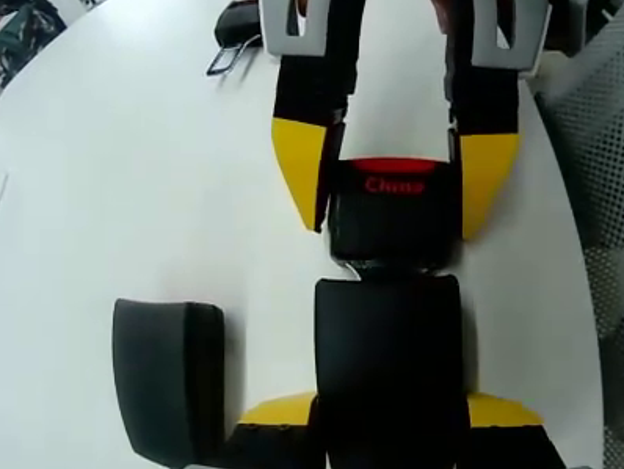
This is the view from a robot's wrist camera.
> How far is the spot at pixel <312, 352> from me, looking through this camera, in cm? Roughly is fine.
14 centimeters
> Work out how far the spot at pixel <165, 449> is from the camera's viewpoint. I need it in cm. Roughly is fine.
11 centimeters
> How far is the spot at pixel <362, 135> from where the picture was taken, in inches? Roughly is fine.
7 inches
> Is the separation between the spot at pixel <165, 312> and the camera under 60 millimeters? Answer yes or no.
no
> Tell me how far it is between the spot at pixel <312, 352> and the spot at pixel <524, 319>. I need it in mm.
92 millimeters
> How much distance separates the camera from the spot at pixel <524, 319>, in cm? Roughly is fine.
12 centimeters
